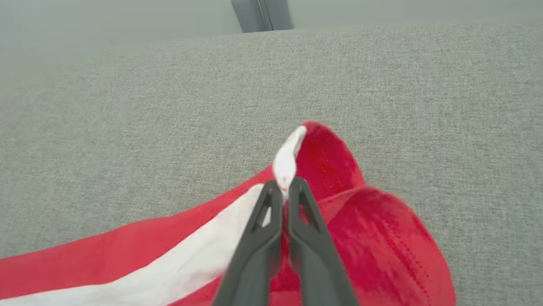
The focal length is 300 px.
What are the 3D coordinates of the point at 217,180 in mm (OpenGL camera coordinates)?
(-36, -19, -204)

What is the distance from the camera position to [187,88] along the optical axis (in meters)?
0.270

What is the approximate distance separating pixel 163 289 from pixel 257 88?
16.1cm

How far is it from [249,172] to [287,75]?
3.71 inches

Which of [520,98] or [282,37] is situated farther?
[282,37]

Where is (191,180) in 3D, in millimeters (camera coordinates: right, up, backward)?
(-55, -19, -209)

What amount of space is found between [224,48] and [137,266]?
0.688ft

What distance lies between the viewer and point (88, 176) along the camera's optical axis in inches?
9.35

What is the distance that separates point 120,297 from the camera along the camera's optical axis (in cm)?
16.3

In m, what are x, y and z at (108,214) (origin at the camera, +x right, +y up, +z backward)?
(-0.116, -0.044, -0.212)

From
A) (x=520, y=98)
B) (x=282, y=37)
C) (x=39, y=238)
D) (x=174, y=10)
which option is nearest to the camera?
(x=520, y=98)

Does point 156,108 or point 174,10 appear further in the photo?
point 174,10

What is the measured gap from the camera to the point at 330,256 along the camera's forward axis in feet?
0.229

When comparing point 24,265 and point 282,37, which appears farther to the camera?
point 282,37

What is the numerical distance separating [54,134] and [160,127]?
0.119 m

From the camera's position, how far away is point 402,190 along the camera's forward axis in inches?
6.72

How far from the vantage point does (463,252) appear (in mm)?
147

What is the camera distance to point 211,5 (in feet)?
2.050

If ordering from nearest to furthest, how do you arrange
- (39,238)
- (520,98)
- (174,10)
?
(520,98) → (39,238) → (174,10)

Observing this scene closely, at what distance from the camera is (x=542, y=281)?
5.23 inches

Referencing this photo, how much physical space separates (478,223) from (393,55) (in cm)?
14.1

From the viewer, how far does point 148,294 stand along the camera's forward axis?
159mm

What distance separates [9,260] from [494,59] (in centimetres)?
36.3
